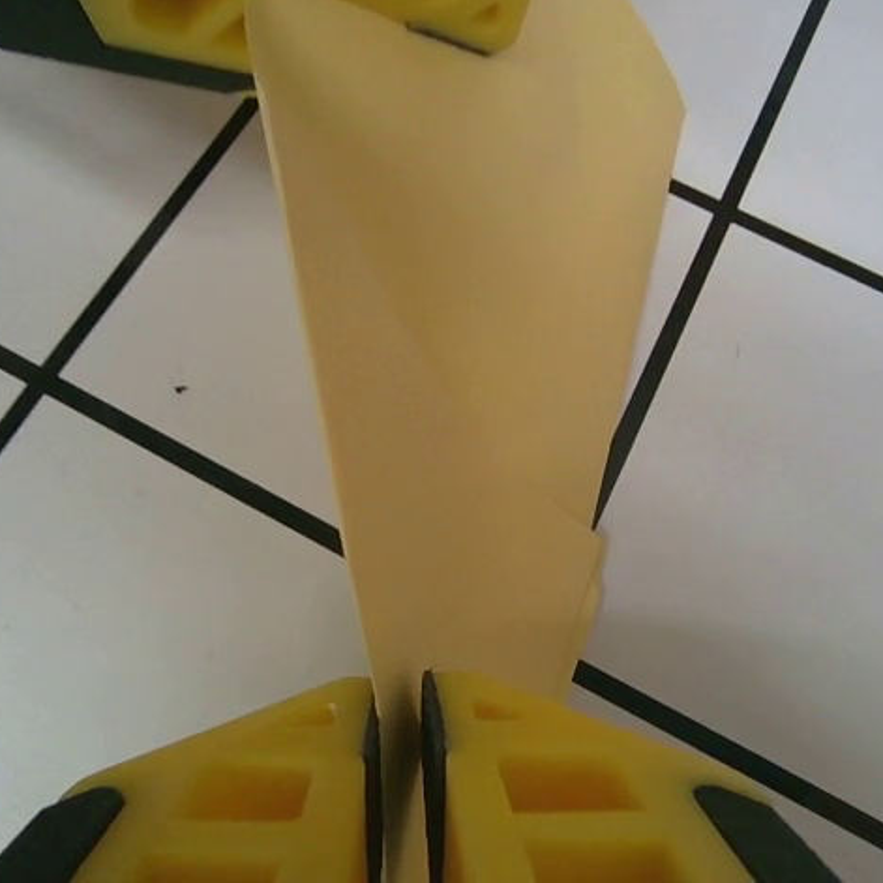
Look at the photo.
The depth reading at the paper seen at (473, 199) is 14.7 cm.
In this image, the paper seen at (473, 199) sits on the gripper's right.
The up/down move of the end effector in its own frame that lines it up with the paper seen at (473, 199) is 5.0 cm up.
